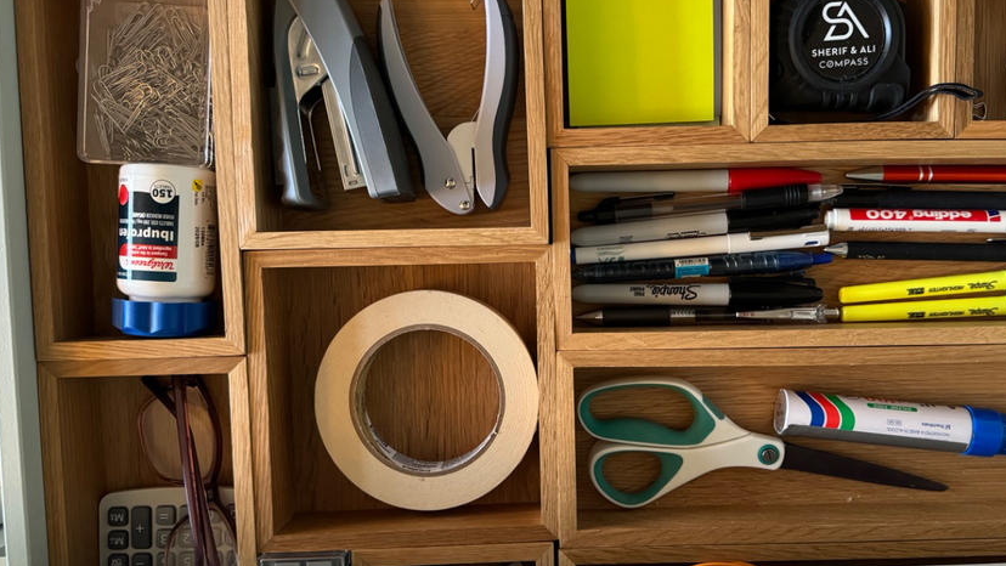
- From this vantage point, how far off is the black pen located at (708, 202)? Tell me briefly.
- Around 538 mm.
- the camera and the wooden drawer organizer located at (535, 260) less than 1000 mm apart?
- yes
- how far away is the scissors located at (708, 446) from the wooden drawer organizer located at (535, 260)
Tell me briefly.
- Best guess: 138 mm.
- What distance is the scissors located at (708, 446) from the camera at? Tell me briefly.
- Roughly 541 mm from the viewpoint.
